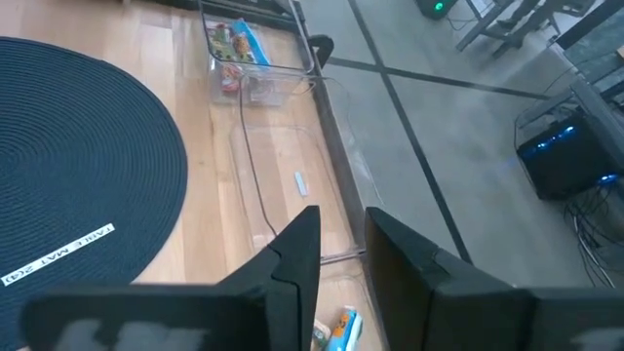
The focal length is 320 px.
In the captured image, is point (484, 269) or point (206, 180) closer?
point (206, 180)

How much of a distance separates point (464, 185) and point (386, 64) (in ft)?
3.553

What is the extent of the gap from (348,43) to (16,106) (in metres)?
2.274

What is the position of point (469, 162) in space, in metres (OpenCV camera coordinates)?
(1.164, -0.092, 2.300)

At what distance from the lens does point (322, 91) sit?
1.951ft

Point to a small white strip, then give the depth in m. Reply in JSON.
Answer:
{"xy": [299, 182], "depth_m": 0.491}

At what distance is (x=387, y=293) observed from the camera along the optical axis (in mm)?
86

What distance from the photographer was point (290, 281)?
0.200ft

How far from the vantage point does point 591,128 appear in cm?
228.5

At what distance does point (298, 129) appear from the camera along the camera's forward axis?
54.3cm

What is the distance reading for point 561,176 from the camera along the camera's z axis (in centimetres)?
240.8

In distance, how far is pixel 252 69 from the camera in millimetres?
429

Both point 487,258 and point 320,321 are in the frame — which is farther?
point 487,258

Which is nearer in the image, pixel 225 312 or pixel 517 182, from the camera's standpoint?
pixel 225 312

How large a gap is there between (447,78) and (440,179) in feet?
3.888

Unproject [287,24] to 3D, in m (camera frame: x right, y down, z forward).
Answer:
(-0.051, -0.316, 0.659)

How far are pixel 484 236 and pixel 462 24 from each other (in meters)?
2.555

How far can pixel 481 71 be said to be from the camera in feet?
10.276
